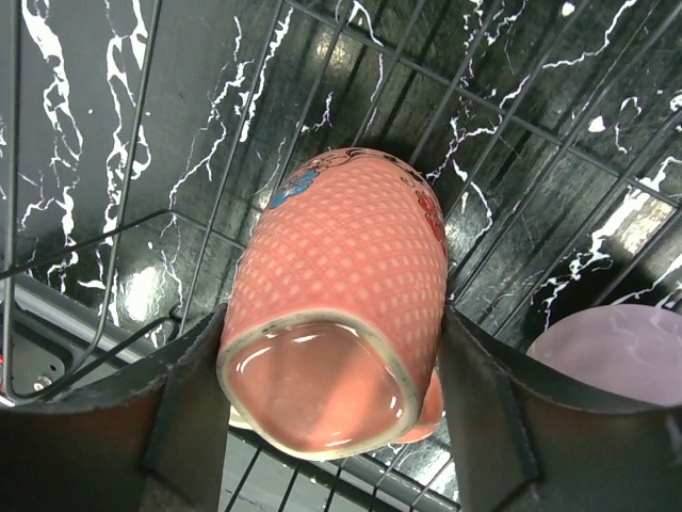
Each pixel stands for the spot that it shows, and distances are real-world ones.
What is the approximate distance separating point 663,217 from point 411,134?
120mm

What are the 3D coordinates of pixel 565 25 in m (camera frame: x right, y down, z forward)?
(0.090, -0.096, 0.168)

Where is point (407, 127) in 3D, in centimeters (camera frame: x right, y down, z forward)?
(3.0, -6.4, 20.0)

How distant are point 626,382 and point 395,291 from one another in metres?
0.097

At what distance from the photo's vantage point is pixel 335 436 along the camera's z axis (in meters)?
0.113

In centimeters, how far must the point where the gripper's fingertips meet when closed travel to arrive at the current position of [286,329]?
4.8

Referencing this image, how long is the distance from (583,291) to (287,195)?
0.529ft

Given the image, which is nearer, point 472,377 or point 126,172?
point 472,377

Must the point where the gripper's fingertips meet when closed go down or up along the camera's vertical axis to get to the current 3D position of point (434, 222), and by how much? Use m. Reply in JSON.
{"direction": "up", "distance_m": 0.033}

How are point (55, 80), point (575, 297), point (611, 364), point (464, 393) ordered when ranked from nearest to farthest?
1. point (464, 393)
2. point (611, 364)
3. point (575, 297)
4. point (55, 80)

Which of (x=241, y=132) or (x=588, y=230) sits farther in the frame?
(x=241, y=132)

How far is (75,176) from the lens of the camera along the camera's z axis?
26.4 cm

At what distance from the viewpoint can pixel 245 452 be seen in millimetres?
69

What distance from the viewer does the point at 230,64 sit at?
0.210 metres

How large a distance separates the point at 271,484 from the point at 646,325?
0.159 meters

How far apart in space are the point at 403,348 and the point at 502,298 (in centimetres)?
13.6

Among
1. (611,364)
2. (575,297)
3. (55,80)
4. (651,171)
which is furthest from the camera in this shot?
(55,80)

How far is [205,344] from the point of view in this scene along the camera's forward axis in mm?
105

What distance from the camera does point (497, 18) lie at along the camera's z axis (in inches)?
6.83

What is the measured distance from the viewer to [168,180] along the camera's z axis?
0.811ft

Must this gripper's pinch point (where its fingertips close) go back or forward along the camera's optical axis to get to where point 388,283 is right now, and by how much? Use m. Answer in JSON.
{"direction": "back", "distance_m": 0.039}

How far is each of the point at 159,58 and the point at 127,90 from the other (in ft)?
0.094

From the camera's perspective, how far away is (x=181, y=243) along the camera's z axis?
264mm

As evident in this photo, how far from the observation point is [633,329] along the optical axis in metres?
0.166

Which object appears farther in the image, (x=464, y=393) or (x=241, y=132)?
(x=241, y=132)

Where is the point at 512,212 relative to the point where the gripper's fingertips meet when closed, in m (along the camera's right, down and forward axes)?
(0.083, -0.043, 0.054)

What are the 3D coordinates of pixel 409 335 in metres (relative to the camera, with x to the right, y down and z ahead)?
(0.017, 0.020, 0.110)
